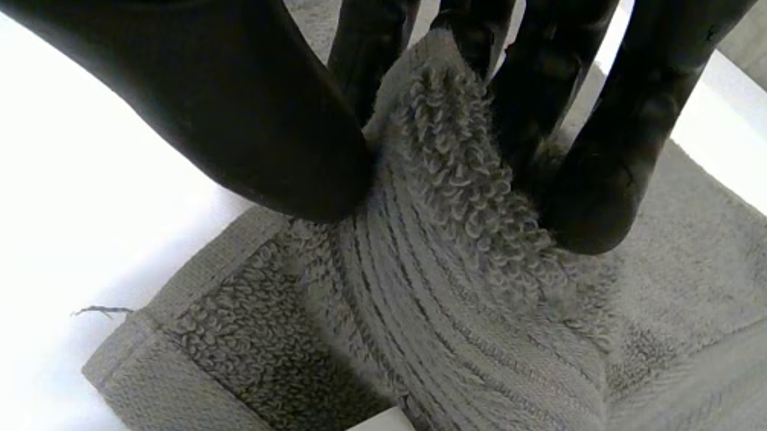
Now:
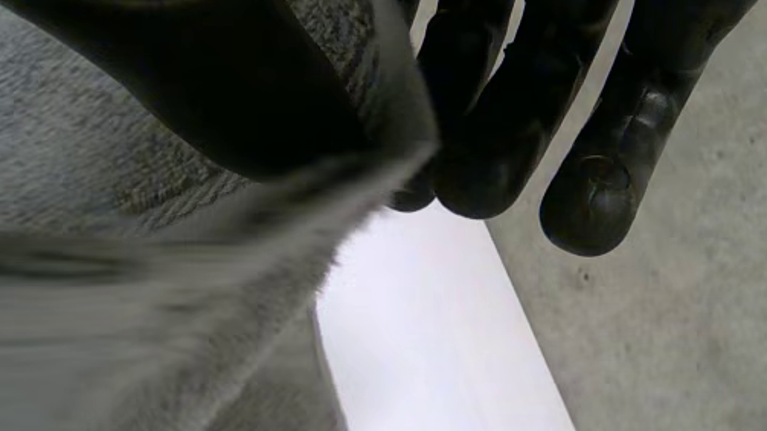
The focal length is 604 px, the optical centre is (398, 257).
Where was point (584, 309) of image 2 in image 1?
out of view
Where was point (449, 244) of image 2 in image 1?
out of view
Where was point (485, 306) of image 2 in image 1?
out of view
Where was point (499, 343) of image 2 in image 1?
out of view
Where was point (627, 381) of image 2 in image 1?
out of view
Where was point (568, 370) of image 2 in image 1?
out of view
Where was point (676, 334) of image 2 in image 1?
out of view
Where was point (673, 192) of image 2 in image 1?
out of view
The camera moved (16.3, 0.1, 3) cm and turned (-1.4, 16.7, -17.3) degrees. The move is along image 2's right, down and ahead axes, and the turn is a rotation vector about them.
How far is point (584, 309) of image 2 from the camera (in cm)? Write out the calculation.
Same point in image 1: out of view, so can't triangulate
Depth ≈ 62.7 cm
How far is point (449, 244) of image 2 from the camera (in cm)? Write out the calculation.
Same point in image 1: out of view, so can't triangulate
Depth ≈ 60.1 cm
